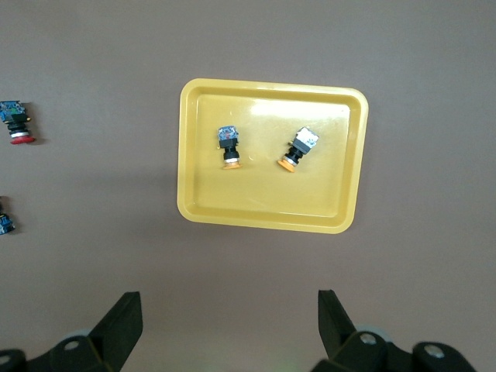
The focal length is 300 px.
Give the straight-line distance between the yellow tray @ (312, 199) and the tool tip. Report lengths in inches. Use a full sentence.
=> Right now, the yellow tray @ (312, 199) is 17.4 inches from the gripper tips.
